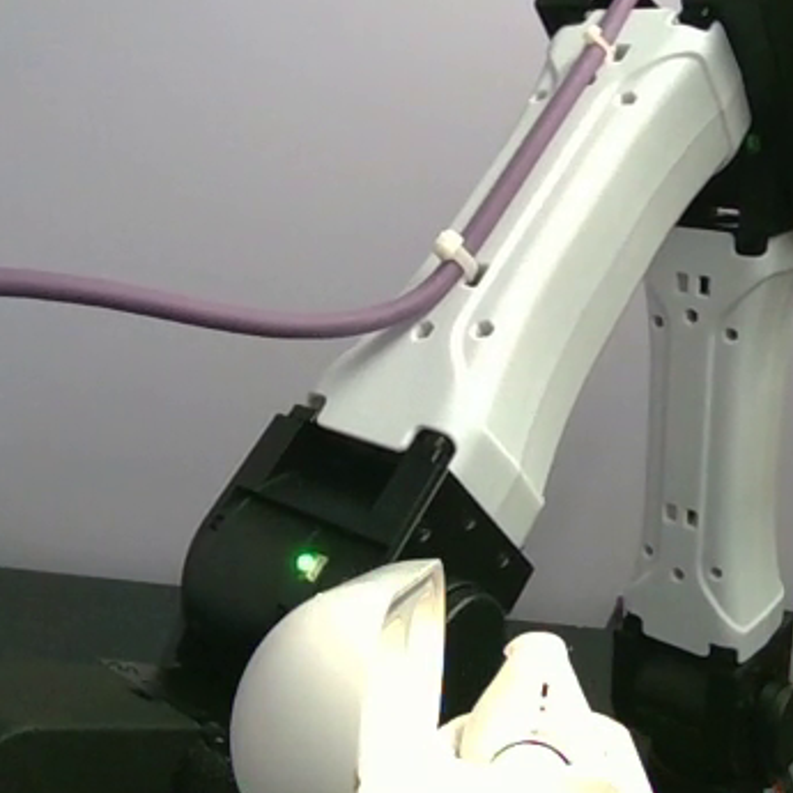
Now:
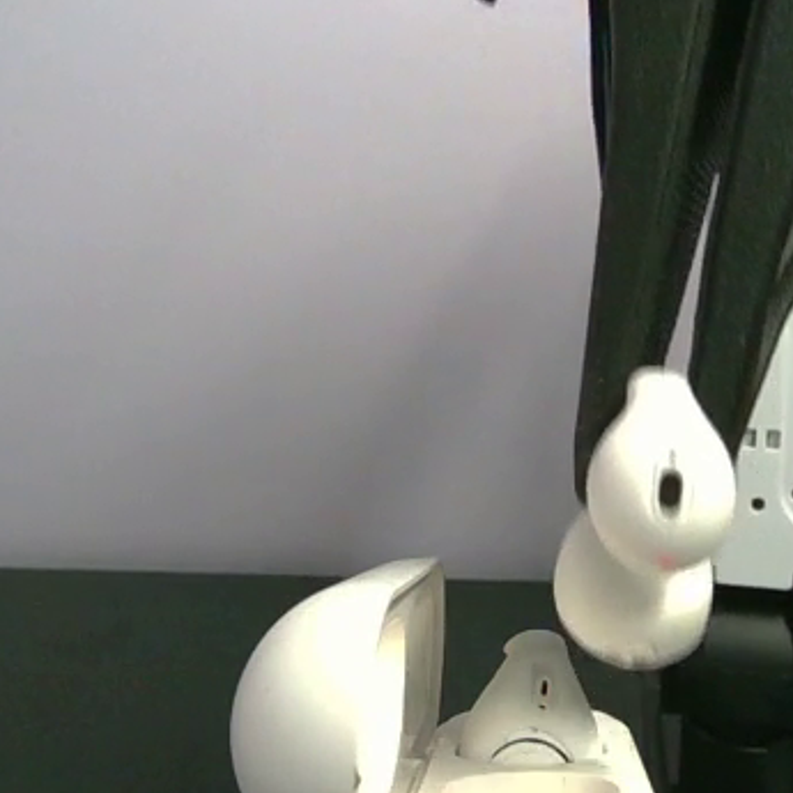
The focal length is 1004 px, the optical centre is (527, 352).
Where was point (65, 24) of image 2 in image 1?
[120, 56]
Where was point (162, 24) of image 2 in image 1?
[210, 62]
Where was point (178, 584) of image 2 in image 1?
[176, 598]
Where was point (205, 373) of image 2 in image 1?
[221, 395]
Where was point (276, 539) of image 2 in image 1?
hidden
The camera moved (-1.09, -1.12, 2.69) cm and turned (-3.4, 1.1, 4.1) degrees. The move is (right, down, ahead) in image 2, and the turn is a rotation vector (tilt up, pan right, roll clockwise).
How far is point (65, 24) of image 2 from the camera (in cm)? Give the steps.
Same point in image 1: (120, 56)
Lens distortion: small
Without the rotation = (120, 56) rotated by (3.4, -1.1, -4.1) degrees = (67, 19)
Disparity in y = 19 − 24 = -5 px, too small to triangulate
Depth by eye ≈ 73.0 cm
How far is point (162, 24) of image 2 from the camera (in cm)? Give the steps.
Same point in image 1: (210, 62)
Lens distortion: small
Without the rotation = (210, 62) rotated by (3.4, -1.1, -4.1) degrees = (160, 19)
Disparity in y = 19 − 24 = -5 px, too small to triangulate
Depth by eye ≈ 72.7 cm
